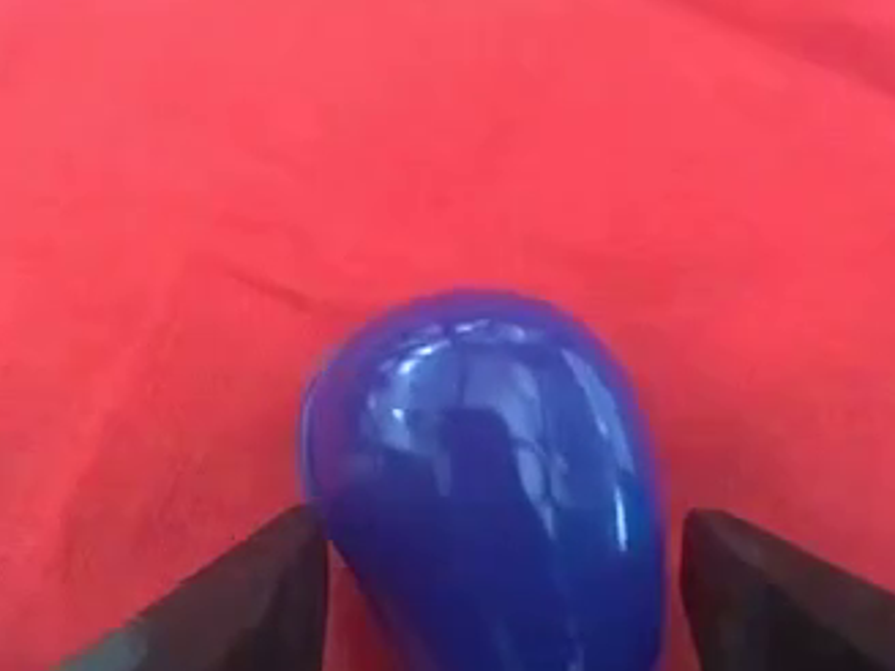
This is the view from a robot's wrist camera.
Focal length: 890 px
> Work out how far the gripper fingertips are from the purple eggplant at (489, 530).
approx 1.5 cm
